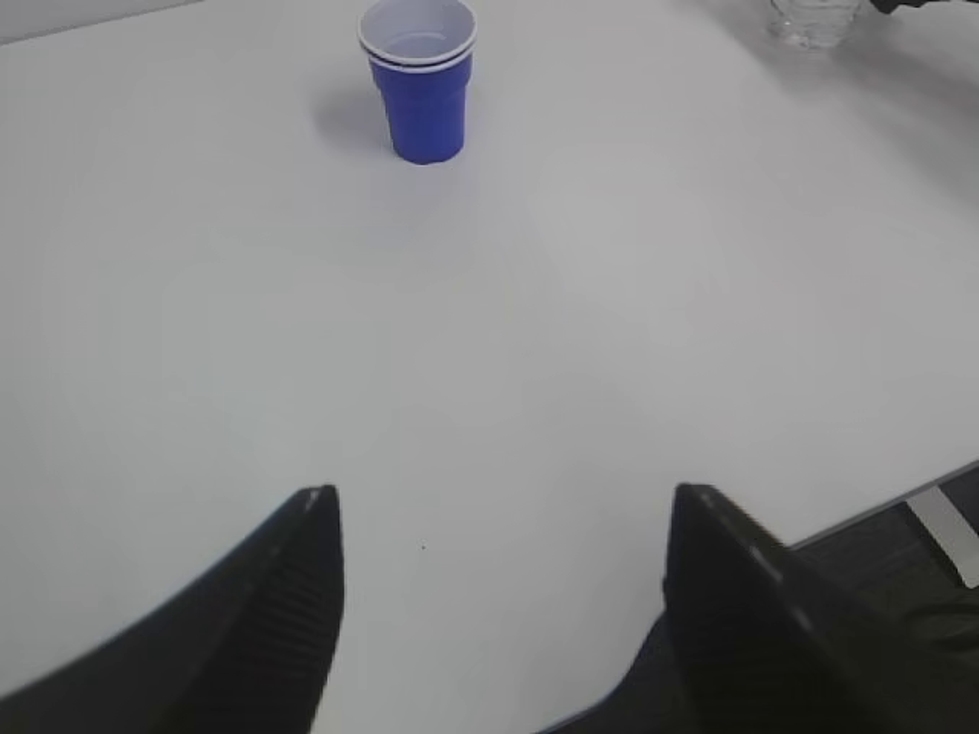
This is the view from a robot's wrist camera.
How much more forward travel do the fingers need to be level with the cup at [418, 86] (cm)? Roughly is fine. approx. 37 cm
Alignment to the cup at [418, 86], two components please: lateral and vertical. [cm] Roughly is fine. 5 cm to the left / 5 cm up
